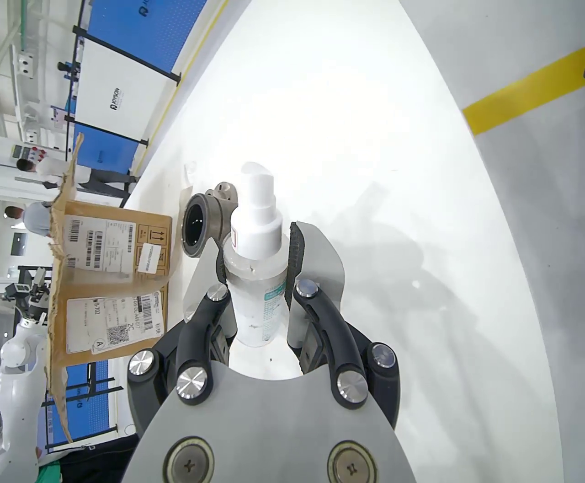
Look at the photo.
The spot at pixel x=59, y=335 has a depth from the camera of 29 cm.
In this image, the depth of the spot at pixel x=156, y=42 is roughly 234 cm.
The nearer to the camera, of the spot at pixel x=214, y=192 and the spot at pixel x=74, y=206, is the spot at pixel x=214, y=192.
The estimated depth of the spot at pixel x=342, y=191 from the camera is 16 cm.
